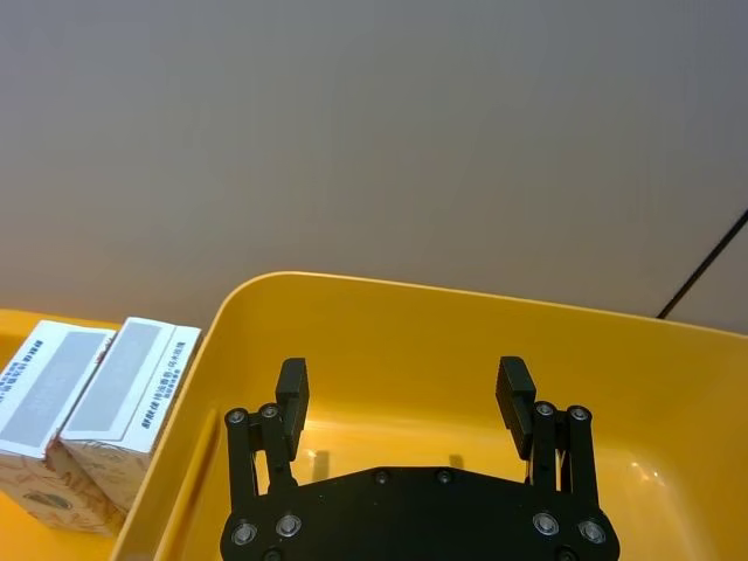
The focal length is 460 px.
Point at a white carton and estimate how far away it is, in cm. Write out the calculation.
Position in the image: (110, 433)
Edges: (93, 477), (157, 322)
Size in the image = √((157 - 93)² + (477 - 322)²) = 168 px
Physical size ≈ 7.0 cm
Depth = focal length × physical size / size in the image = 460 × 7.0 / 168 = 19.2 cm
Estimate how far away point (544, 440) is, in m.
0.139
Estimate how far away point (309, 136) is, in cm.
18.5
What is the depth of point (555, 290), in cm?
23.5
